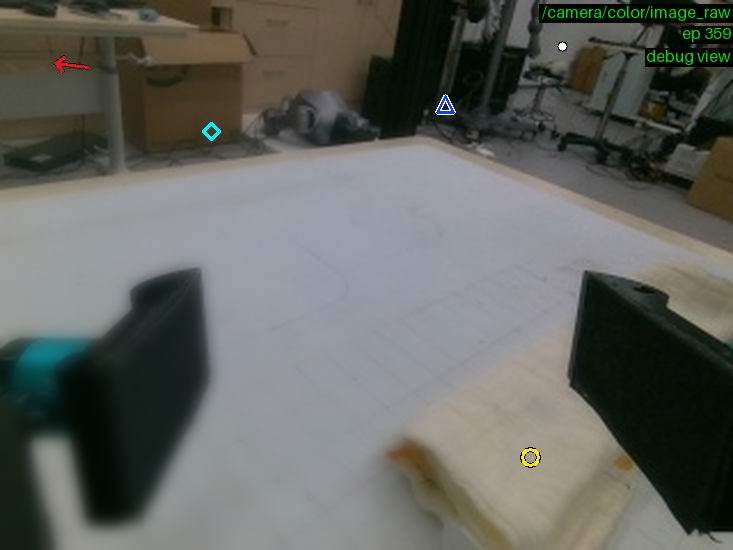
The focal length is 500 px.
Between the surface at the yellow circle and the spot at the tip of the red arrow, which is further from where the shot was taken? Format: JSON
{"estimate": "spot at the tip of the red arrow"}
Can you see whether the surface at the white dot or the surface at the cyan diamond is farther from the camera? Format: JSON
{"estimate": "surface at the white dot"}
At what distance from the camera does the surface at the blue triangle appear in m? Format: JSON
{"estimate_m": 3.88}
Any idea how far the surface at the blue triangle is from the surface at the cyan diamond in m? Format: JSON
{"estimate_m": 2.07}
